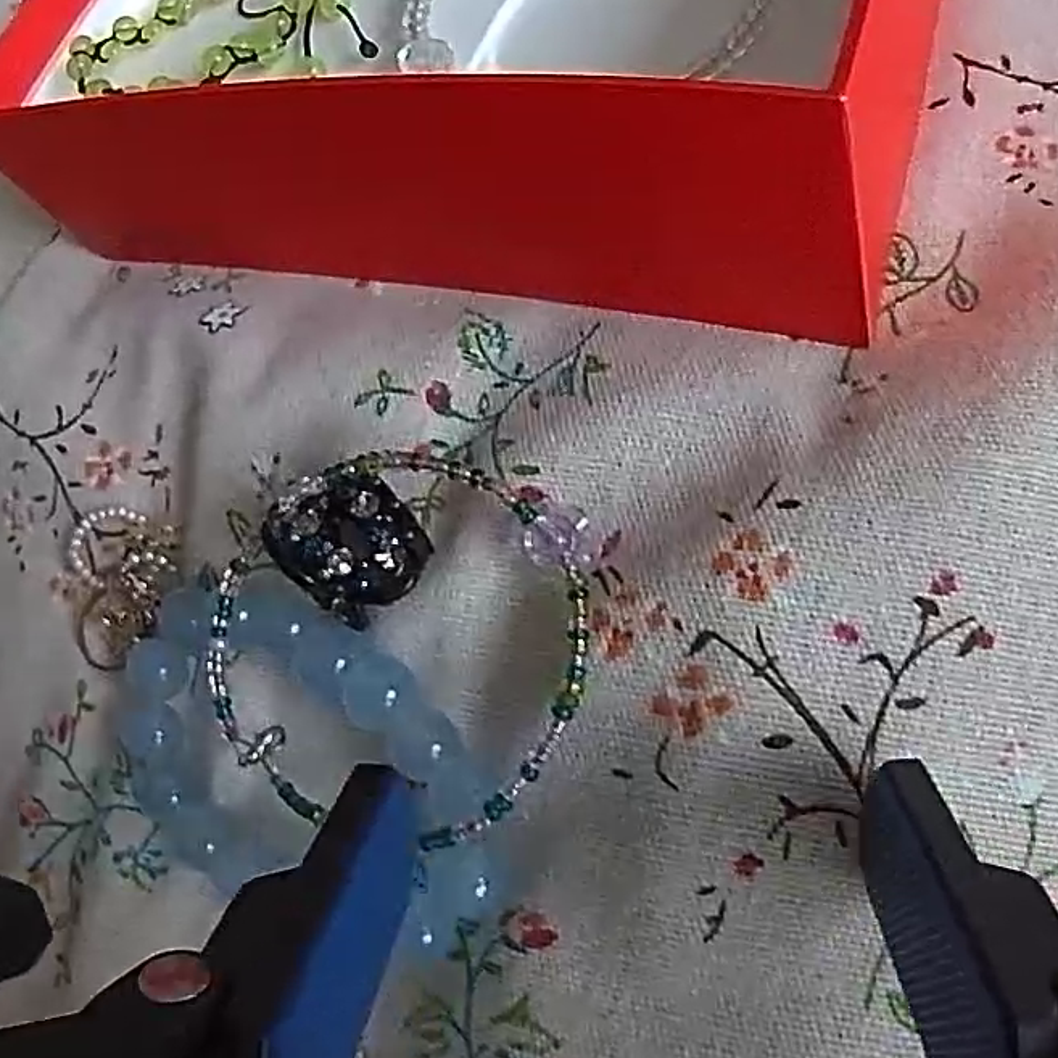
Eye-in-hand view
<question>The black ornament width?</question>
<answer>21 millimetres, roughly.</answer>
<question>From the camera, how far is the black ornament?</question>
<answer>144 millimetres from the camera.</answer>
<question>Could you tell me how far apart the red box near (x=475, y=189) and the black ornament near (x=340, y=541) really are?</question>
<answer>Roughly 56 millimetres in a straight line.</answer>
